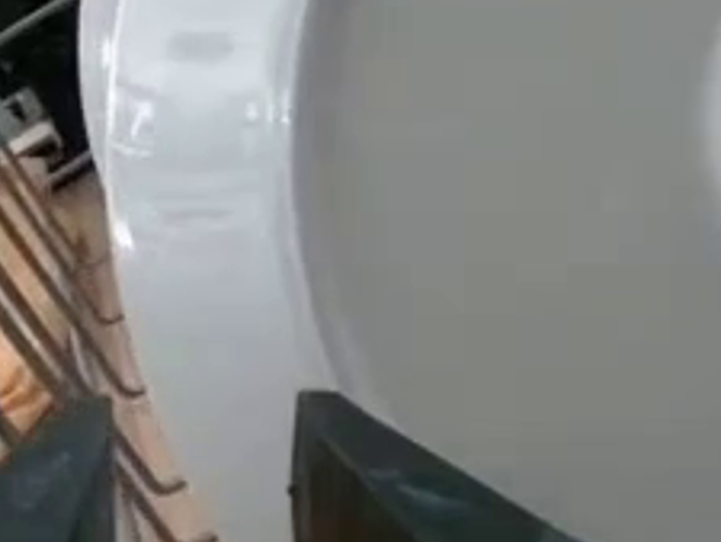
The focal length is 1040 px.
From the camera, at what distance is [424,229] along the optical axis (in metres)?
0.139

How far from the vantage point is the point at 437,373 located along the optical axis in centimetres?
14.0

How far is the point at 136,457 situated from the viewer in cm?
42.3

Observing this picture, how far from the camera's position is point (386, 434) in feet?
0.319

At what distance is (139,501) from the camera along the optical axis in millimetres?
401

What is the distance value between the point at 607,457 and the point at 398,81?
55 millimetres

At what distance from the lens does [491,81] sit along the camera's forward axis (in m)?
0.140

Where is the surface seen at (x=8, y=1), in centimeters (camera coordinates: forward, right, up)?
(59.3, -20.8, 16.1)

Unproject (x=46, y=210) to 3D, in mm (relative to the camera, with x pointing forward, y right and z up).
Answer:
(631, -195, 38)

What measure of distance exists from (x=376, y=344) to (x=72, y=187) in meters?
0.613

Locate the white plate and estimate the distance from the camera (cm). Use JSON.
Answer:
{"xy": [684, 149], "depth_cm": 14.4}

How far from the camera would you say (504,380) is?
142 millimetres

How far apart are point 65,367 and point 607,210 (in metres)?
0.397

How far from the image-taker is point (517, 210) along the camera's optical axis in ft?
0.464

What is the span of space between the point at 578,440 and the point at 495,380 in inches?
0.52
